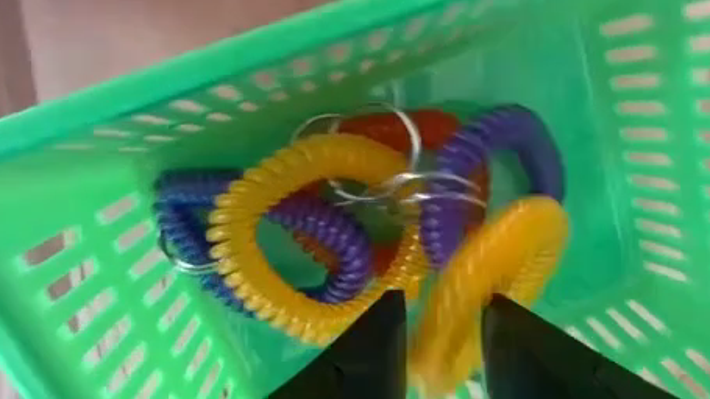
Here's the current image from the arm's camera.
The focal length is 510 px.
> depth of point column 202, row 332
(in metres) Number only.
0.134
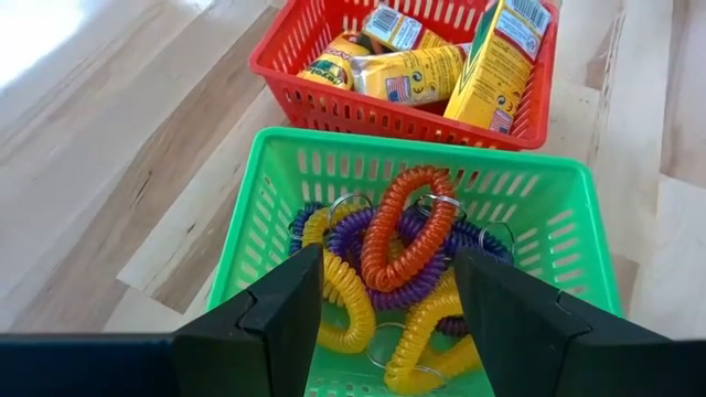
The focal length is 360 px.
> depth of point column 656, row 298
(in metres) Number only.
0.192
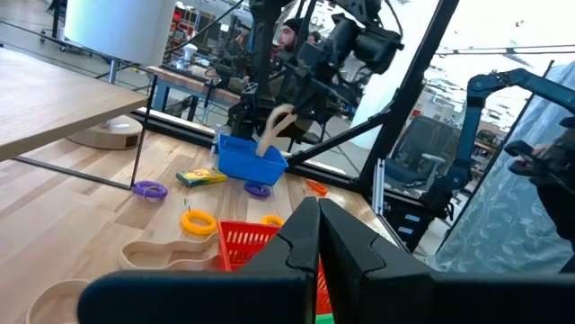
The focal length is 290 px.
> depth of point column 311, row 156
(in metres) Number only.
0.762
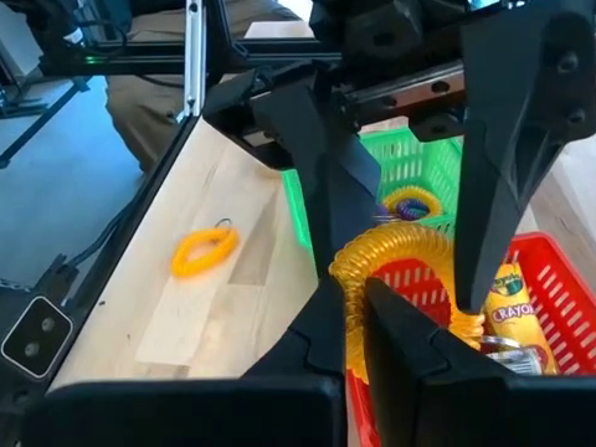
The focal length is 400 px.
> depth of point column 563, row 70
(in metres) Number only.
0.107
